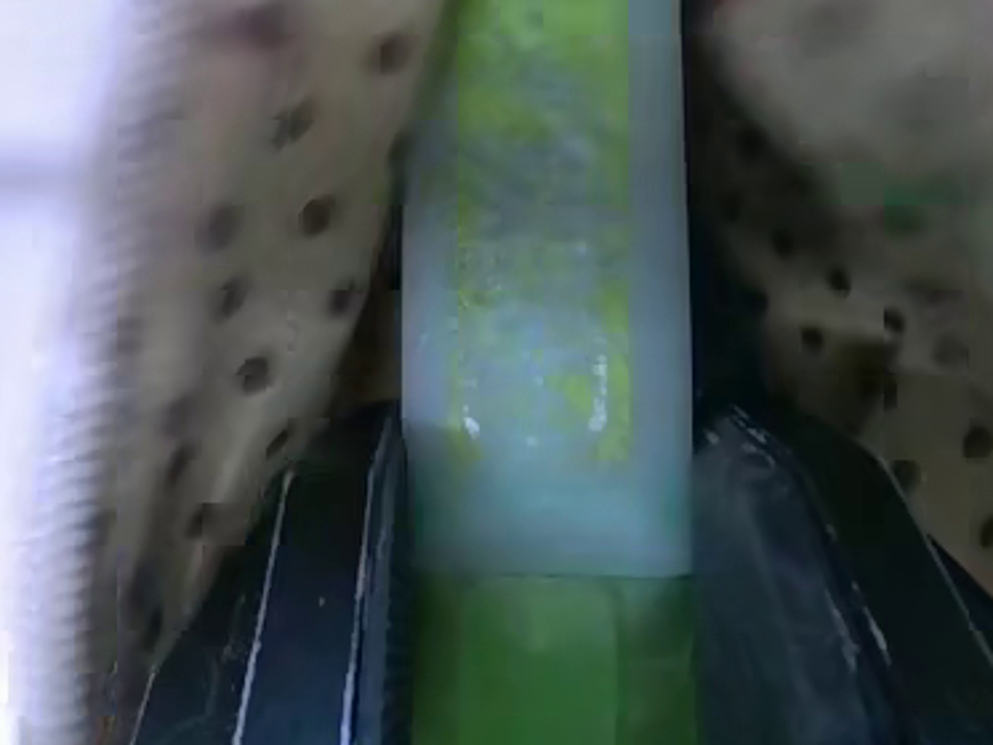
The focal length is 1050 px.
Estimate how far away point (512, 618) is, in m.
0.083
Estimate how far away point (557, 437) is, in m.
0.082
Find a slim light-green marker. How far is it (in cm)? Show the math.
Pixel: (541, 224)
Edge pixels: (403, 400), (690, 398)
Apparent size = √((690 − 403)² + (400 − 398)²) = 287 px
Actual size ≈ 2.3 cm
Depth = focal length × actual size ÷ apparent size = 1050 × 2.3 ÷ 287 = 8.4 cm
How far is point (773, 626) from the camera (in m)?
0.066
